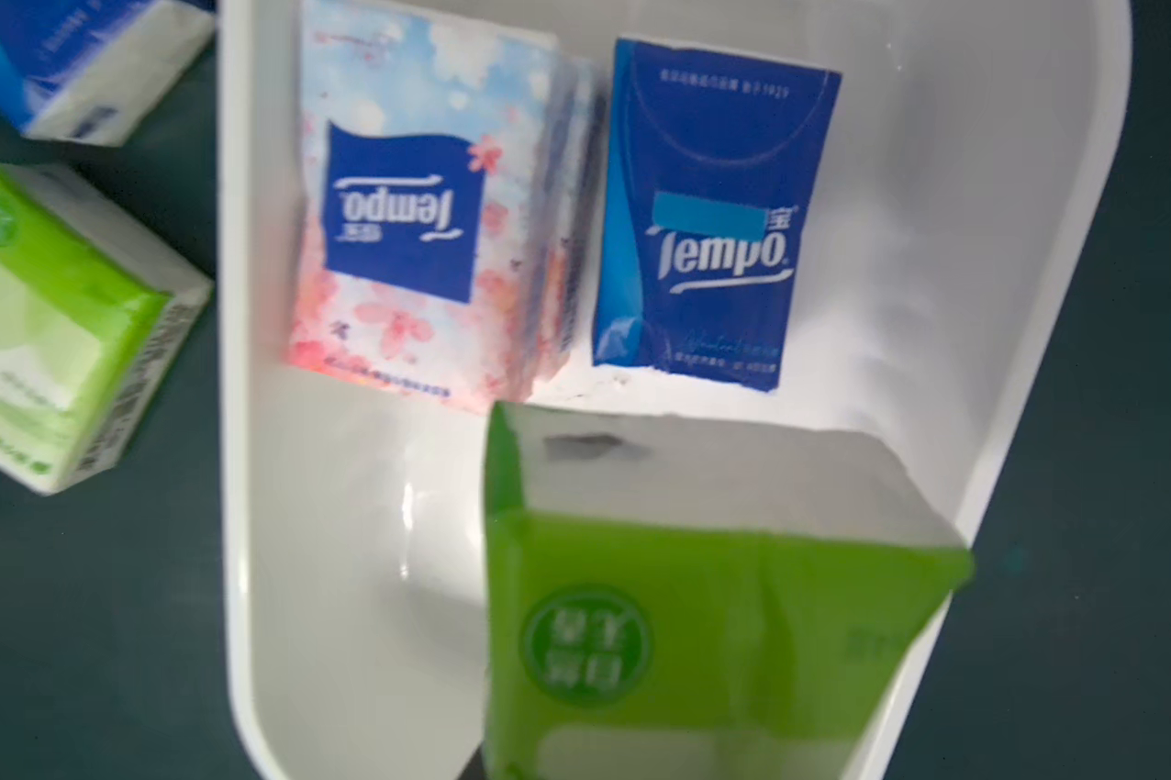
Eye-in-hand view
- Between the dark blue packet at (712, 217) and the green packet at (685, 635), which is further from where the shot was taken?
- the dark blue packet
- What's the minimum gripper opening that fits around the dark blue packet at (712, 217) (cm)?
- 4.5 cm
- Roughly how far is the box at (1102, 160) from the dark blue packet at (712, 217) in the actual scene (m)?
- 0.073 m
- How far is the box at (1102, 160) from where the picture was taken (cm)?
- 11.5 cm
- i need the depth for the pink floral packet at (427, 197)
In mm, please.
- 130 mm
